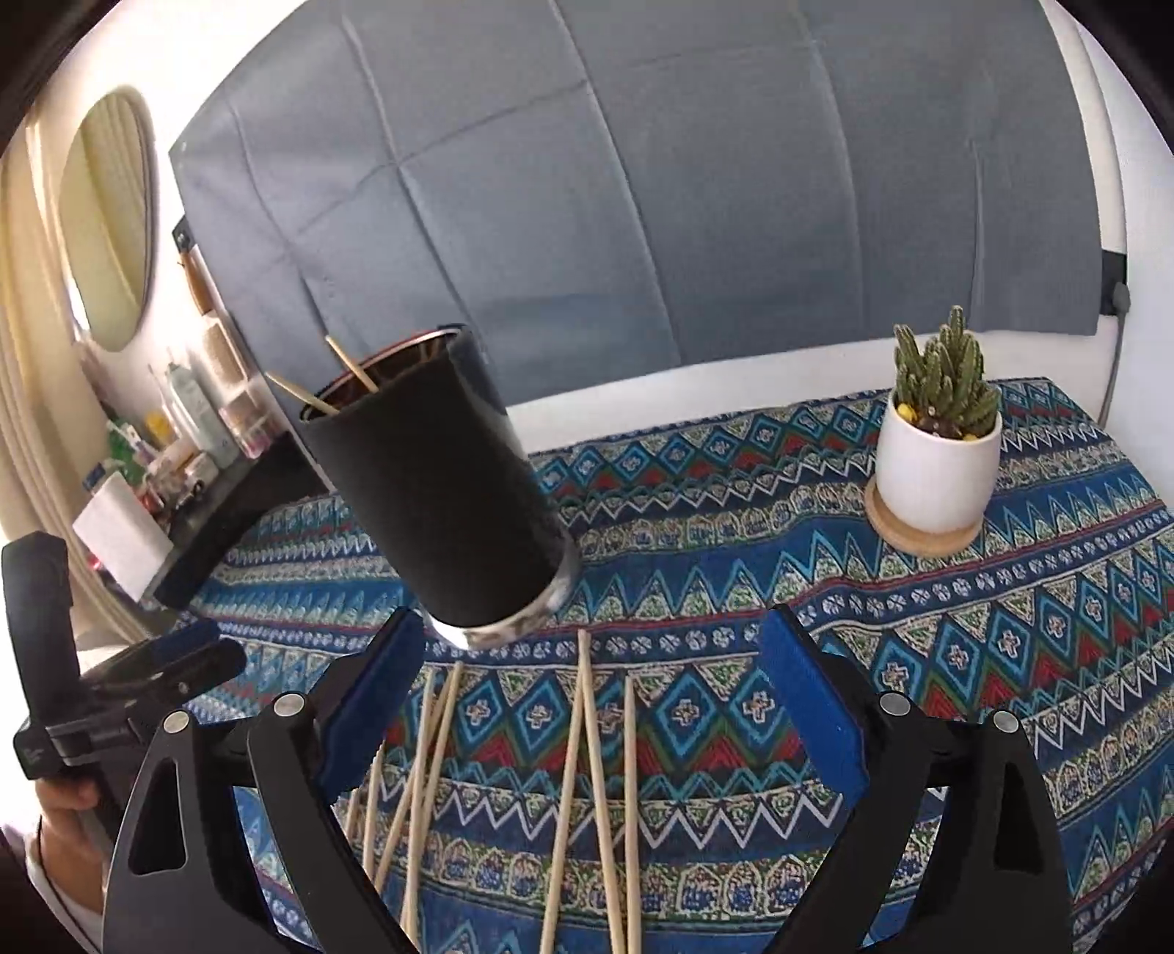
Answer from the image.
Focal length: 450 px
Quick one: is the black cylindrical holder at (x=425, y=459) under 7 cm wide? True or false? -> false
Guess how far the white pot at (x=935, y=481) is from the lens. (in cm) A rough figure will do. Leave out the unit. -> 18
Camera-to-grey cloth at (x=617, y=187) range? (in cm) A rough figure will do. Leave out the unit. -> 34
